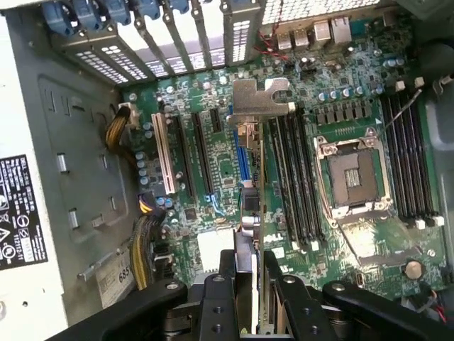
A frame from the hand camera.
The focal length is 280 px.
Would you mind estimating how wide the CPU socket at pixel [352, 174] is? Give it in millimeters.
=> approx. 76 mm
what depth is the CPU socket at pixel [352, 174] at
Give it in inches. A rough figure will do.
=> approx. 12 in
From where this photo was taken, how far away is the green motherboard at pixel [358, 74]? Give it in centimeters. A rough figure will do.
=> approx. 30 cm
